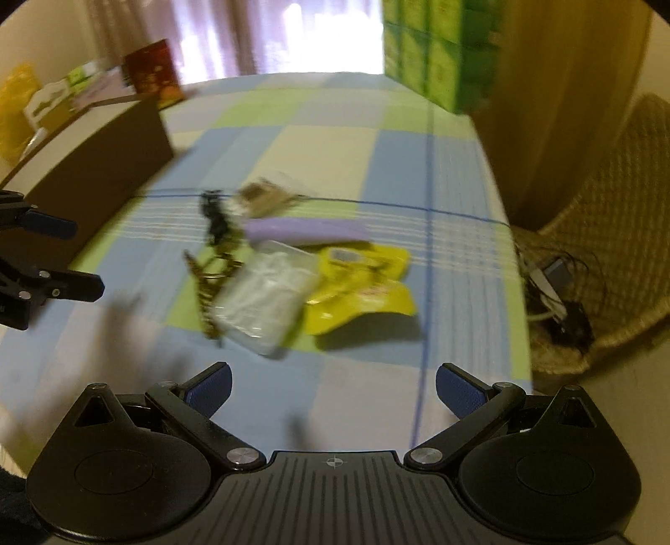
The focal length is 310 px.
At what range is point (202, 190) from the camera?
0.367 m

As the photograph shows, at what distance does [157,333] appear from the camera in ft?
0.829

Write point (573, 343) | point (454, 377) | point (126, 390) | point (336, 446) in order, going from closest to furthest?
point (454, 377) < point (336, 446) < point (126, 390) < point (573, 343)

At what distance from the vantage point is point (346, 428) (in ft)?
0.670

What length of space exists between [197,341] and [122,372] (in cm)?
8.4

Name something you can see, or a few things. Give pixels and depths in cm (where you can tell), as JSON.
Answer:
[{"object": "wicker chair", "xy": [606, 234]}, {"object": "brown box", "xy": [96, 154], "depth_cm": 29.2}, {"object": "coiled black cable", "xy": [215, 218]}, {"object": "patterned hair clip", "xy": [209, 285], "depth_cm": 26.5}, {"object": "yellow packet", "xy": [364, 289], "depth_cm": 23.4}, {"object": "purple tube", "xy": [305, 231], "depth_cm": 28.6}]

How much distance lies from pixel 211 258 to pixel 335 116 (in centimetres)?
32.0

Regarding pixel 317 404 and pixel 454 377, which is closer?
pixel 454 377

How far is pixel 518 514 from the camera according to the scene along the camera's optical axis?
0.035 metres

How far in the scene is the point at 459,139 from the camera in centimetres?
40.6

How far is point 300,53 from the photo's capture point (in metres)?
1.238

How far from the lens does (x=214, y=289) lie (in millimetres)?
262

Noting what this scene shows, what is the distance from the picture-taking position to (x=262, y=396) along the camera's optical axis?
0.220m

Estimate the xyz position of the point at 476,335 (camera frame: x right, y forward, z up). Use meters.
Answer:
(0.120, 0.238, -0.039)

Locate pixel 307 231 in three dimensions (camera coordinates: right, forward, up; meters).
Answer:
(-0.023, 0.286, 0.053)

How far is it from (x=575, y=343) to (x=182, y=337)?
2.360 feet

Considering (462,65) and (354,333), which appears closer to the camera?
(354,333)

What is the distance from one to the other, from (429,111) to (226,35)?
1.355m
